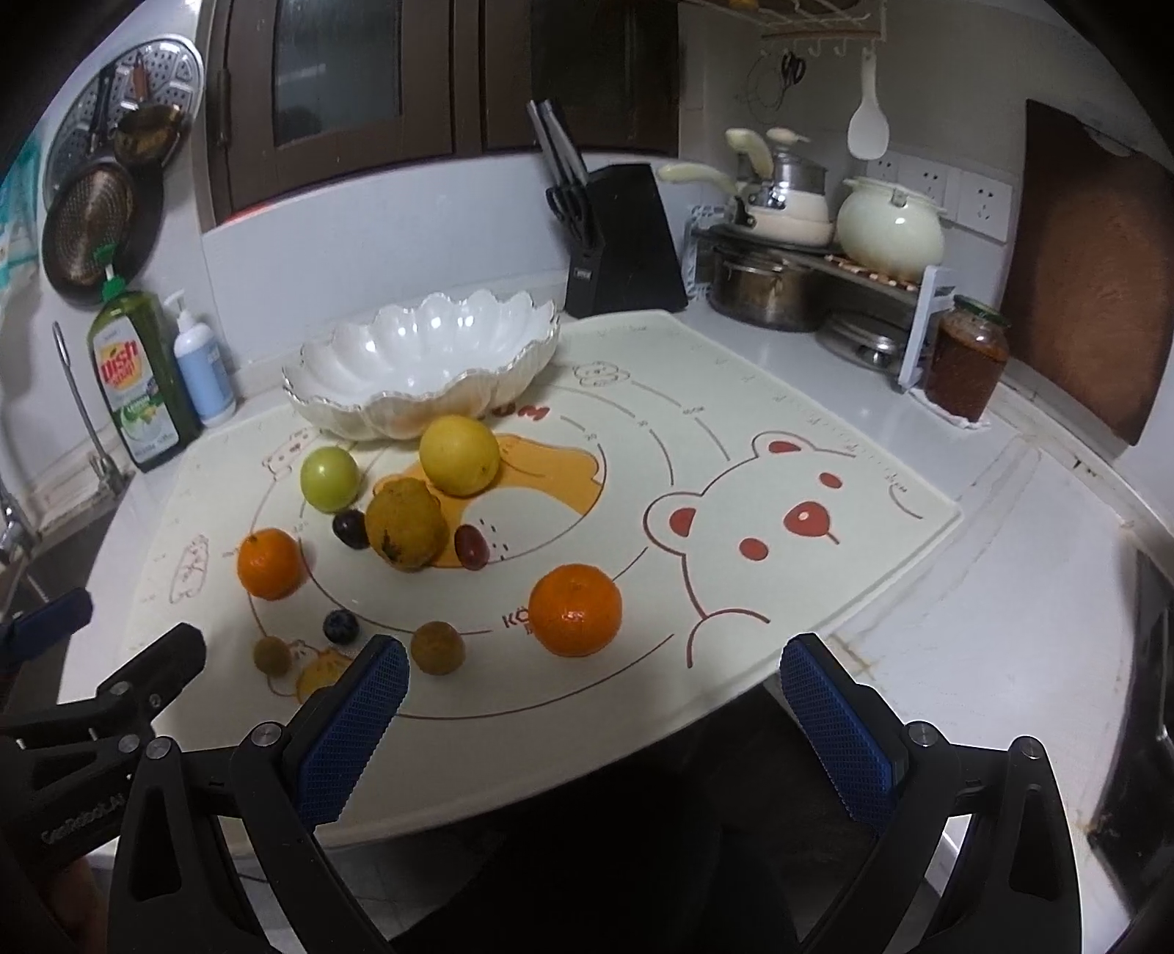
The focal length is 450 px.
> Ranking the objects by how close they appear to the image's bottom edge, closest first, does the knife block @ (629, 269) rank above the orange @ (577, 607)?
no
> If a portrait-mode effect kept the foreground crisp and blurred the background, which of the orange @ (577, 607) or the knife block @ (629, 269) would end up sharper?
the orange
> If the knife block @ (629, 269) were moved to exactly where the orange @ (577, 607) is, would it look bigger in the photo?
yes
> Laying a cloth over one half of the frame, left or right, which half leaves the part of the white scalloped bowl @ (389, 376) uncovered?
right
